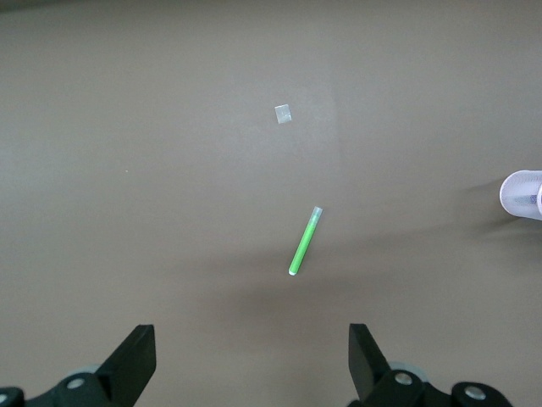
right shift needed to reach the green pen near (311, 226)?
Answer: Yes
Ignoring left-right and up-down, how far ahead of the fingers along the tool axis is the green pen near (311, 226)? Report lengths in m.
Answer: Approx. 0.422m
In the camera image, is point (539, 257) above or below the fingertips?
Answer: Above
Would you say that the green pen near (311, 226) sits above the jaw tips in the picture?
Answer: Yes
